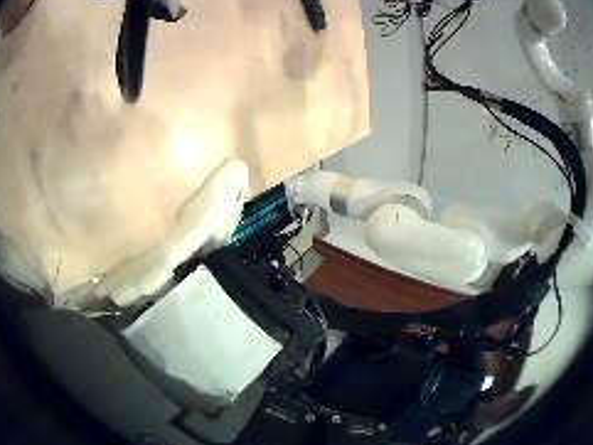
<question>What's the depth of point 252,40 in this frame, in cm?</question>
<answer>20.6 cm or so.</answer>
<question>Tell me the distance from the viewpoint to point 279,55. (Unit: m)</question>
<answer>Roughly 0.253 m from the viewpoint.</answer>
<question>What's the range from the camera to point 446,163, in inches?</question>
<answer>About 34.7 in.</answer>
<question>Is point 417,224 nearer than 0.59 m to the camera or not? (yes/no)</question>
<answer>Yes</answer>
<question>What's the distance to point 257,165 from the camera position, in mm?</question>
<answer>Roughly 334 mm from the viewpoint.</answer>
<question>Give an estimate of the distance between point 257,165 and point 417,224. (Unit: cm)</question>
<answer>Roughly 28.9 cm in a straight line.</answer>
